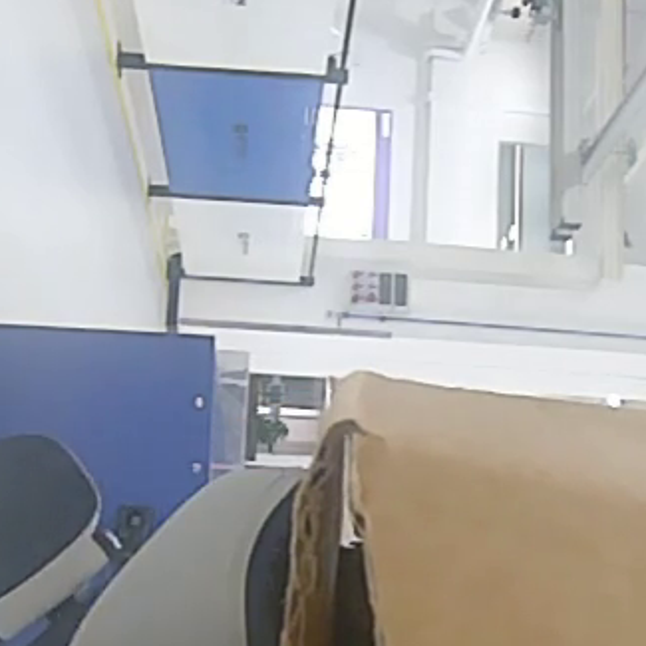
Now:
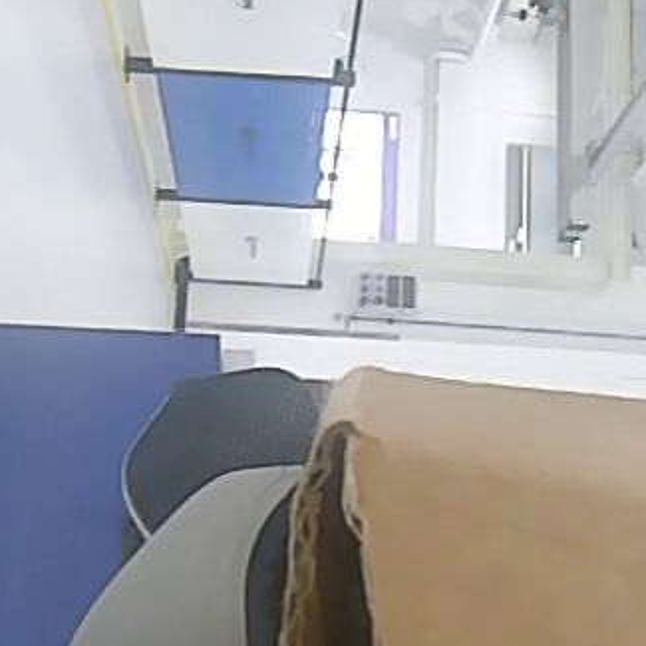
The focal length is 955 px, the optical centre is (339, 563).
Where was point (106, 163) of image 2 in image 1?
[98, 160]
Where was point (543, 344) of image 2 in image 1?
[535, 343]
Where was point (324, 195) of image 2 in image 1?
[317, 193]
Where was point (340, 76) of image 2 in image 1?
[333, 73]
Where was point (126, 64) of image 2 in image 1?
[118, 60]
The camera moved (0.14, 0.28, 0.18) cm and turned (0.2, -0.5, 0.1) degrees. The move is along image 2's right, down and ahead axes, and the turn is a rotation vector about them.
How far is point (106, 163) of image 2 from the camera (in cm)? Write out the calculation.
Match in image 1: (98, 160)
Lens distortion: small
With the camera's turn undone = (98, 160) rotated by (-0.2, 0.5, -0.1) degrees = (106, 165)
Shift in y = 165 - 163 = 2 px, too small to triangulate
Depth by eye ≈ 420.5 cm
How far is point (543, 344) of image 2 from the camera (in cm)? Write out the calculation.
Match in image 1: (535, 343)
Lens distortion: small
With the camera's turn undone = (535, 343) rotated by (-0.2, 0.5, -0.1) degrees = (543, 346)
Shift in y = 346 - 344 = 2 px, too small to triangulate
Depth by eye ≈ 591.2 cm
